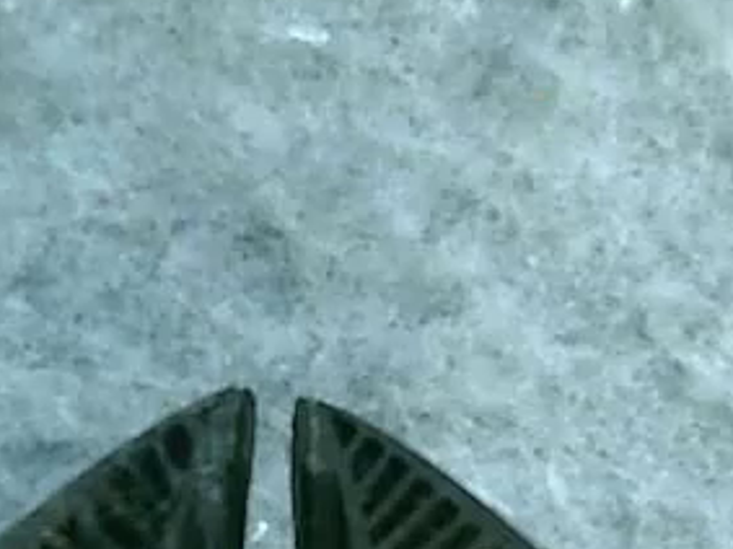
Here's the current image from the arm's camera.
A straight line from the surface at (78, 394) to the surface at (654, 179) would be 72 mm long.
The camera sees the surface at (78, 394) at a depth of 130 mm.
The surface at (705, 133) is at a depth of 142 mm.
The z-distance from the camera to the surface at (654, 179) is 141 mm.
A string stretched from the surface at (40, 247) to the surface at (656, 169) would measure 73 mm.
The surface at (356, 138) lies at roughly 136 mm from the camera.
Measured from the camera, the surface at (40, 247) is 130 mm away.
